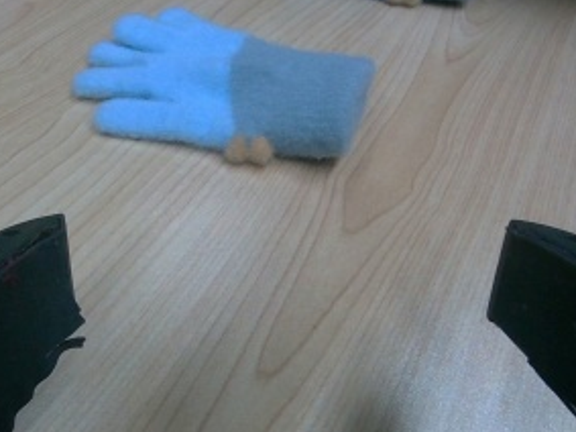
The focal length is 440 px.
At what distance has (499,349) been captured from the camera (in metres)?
0.131

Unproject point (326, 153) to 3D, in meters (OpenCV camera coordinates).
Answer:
(0.014, -0.023, 0.168)

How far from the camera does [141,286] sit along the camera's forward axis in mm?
132

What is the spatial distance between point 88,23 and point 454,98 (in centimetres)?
19.2

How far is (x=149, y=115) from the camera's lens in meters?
0.172

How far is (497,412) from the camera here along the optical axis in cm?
11.9

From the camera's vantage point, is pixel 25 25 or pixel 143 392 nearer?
pixel 143 392

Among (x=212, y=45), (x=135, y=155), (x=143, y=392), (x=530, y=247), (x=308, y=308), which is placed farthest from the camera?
(x=212, y=45)

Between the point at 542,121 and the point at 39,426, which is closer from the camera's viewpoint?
the point at 39,426

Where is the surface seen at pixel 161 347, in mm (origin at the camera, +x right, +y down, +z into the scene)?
(-36, 37, 120)

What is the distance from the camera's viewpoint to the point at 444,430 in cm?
11.5

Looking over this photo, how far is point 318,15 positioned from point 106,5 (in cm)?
12.2

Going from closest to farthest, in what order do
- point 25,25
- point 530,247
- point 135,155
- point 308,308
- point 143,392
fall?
point 530,247 < point 143,392 < point 308,308 < point 135,155 < point 25,25

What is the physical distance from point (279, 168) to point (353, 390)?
8.5cm

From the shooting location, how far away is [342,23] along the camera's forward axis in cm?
24.9

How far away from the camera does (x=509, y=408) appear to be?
12.1 centimetres

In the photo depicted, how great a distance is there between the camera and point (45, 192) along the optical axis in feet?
0.499

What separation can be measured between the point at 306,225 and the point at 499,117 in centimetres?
11.0

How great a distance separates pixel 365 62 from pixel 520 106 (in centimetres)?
8.0

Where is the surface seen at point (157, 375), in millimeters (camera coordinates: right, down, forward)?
(-35, 43, 115)

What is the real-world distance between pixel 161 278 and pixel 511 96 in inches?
7.07

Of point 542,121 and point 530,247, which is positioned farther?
point 542,121

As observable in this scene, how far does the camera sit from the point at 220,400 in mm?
113
